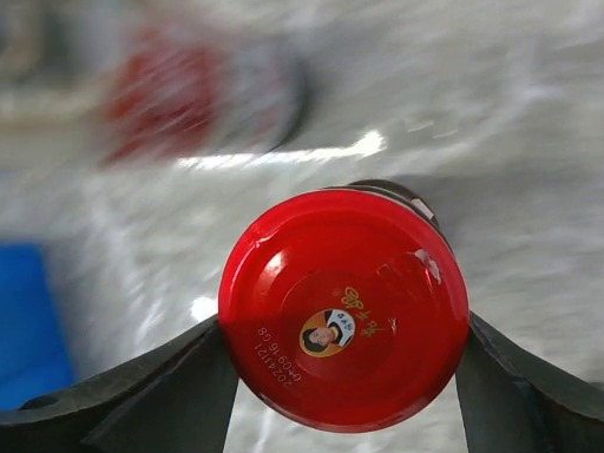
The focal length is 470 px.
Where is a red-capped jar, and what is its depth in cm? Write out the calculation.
Position in the image: (345, 306)
Endpoints: (305, 193), (383, 427)
Size in the image = sqrt((383 - 305)^2 + (427 - 193)^2) = 247 px
Actual size ≈ 6.6 cm
Depth = focal length * actual size / size in the image = 470 * 6.6 / 247 = 12.6 cm
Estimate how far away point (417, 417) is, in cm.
28.9
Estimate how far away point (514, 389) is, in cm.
8.3
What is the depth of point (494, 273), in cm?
25.5
